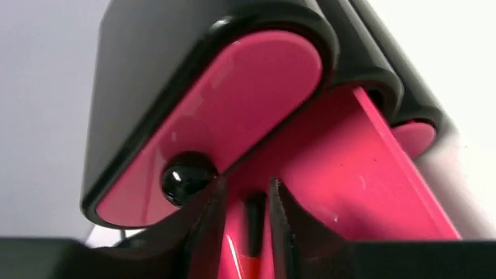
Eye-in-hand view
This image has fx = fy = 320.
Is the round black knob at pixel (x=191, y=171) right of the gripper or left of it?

I'm going with left.

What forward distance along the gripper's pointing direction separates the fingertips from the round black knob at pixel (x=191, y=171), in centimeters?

It's 1.2 centimeters.

